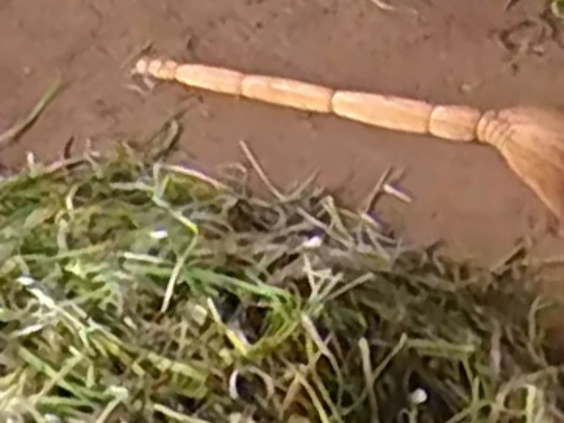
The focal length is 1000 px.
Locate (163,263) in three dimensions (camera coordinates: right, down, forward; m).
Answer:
(-0.124, 0.053, 1.041)

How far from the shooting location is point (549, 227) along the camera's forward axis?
131.2 centimetres

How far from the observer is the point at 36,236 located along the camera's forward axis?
112.1cm

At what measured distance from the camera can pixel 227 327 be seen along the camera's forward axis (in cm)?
96.2

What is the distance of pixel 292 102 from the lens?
1598 millimetres

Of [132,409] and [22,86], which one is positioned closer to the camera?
[132,409]

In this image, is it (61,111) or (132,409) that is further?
(61,111)

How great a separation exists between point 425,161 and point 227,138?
317 millimetres

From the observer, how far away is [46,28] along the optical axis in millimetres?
1933

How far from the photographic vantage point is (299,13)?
74.13 inches

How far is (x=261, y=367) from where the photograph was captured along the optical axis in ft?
3.03

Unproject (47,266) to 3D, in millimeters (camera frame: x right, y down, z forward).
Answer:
(-249, 57, 1061)

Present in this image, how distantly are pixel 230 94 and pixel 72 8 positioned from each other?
0.54 meters

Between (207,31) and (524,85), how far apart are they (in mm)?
595

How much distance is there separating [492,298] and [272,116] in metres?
0.54

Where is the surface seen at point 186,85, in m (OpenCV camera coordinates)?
(-0.163, -0.216, 1.688)

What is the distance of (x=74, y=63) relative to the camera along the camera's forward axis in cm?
180.8

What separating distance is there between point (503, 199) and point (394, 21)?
0.57 m

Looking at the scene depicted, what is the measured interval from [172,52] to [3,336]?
0.93 meters

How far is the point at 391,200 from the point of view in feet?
4.59
